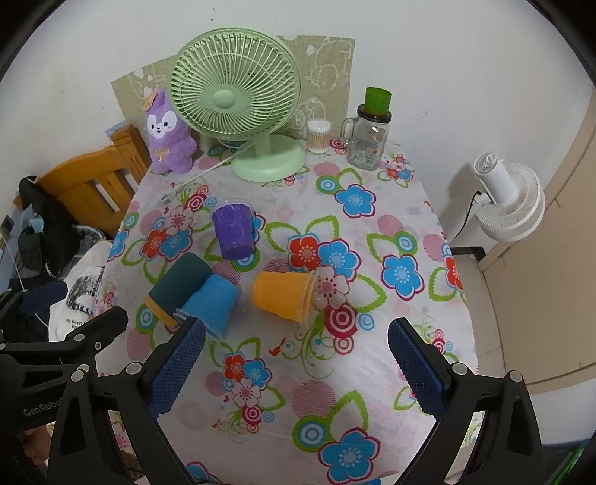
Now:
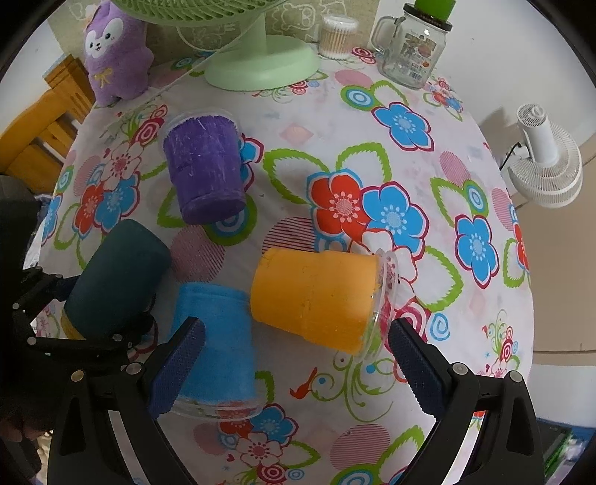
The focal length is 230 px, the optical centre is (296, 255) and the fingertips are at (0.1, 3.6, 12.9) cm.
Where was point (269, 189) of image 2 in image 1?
[266, 244]
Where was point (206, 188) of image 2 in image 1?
[234, 242]
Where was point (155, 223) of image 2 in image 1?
[203, 257]
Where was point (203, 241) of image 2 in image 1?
[230, 269]
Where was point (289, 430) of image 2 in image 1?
[266, 377]
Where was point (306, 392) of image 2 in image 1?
[278, 352]
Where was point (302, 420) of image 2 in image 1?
[275, 371]
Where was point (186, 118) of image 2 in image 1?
[225, 204]
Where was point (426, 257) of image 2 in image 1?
[357, 280]
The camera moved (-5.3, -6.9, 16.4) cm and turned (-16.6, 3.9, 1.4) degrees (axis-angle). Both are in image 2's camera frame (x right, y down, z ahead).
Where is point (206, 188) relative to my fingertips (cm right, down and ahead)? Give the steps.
Match in image 1: (234, 242)
Lens distortion: too large to triangulate
Depth by eye: about 14.9 cm
Right of the camera: about -6.4 cm
Down from the camera: about -4.7 cm
Offset = (right, down, depth) - fingertips = (-6.4, -4.7, 14.9) - (0.1, 3.6, 12.9) = (-6.5, -8.3, 2.0) cm
Between the fingers? no
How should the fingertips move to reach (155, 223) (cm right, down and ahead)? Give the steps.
Match in image 1: (203, 257)
Lens distortion: too large to triangulate
Depth by eye: about 19.7 cm
Right of the camera: about -14.0 cm
Down from the camera: about -3.2 cm
Offset = (right, down, depth) - fingertips = (-14.0, -3.2, 19.7) - (0.1, 3.6, 12.9) = (-14.1, -6.8, 6.8) cm
Between the fingers? no
